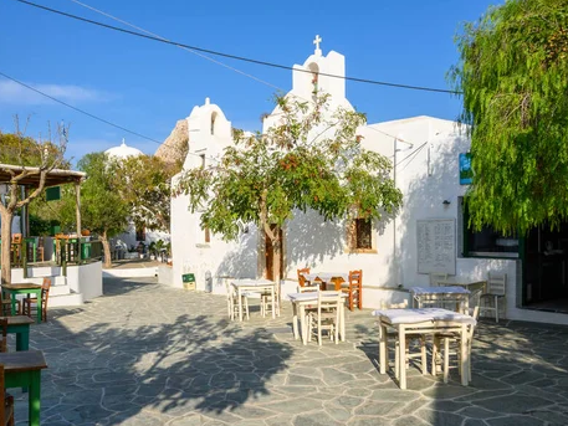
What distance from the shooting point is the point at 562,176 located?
721cm

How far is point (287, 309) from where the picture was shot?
1372 cm

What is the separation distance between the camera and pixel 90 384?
7108mm

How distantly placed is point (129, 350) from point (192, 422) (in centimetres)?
388

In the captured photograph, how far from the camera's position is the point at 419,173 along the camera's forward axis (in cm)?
1299

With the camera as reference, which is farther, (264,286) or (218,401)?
(264,286)

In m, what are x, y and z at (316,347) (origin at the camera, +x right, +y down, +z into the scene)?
(0.52, 2.18, 9.15)

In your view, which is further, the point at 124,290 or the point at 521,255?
the point at 124,290

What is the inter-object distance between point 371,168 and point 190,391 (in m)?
7.93

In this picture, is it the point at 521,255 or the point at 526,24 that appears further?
the point at 521,255

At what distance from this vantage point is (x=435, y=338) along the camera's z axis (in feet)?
23.5

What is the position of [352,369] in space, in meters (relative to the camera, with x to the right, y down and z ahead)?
(0.92, 2.12, 7.63)

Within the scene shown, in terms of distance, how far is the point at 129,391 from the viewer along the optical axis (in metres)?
6.74

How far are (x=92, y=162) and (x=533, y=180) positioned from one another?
3051 cm

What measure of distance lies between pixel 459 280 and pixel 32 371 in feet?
31.5

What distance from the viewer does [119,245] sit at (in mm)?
37020

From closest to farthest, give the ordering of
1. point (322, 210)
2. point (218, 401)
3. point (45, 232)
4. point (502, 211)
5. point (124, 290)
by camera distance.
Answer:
point (218, 401)
point (502, 211)
point (322, 210)
point (124, 290)
point (45, 232)

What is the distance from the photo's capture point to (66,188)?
109ft

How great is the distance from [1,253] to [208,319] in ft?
17.7

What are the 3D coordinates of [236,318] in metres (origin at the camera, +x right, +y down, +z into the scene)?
(-1.05, 2.35, 12.49)

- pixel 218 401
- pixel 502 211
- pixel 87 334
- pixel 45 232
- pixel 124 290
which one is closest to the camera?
pixel 218 401

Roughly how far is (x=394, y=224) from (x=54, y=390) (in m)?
8.77

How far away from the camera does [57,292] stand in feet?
50.1
